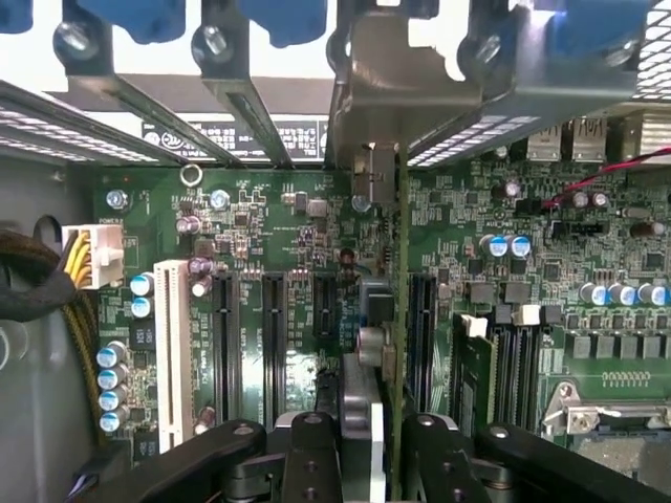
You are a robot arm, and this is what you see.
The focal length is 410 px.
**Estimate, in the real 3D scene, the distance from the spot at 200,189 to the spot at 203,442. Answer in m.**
0.106

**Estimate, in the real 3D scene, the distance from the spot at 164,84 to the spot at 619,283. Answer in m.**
0.193

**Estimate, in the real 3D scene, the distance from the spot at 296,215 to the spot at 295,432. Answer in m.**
0.094

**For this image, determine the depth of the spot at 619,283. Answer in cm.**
17.9

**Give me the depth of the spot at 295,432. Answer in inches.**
3.9

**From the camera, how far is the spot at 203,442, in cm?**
9.2

